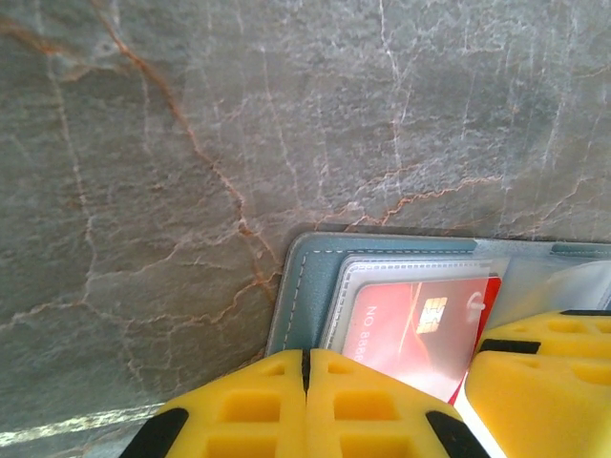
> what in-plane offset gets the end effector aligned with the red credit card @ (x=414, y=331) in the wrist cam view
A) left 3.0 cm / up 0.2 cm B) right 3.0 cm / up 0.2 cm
B
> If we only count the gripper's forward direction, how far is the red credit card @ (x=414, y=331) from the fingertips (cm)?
1.2 cm
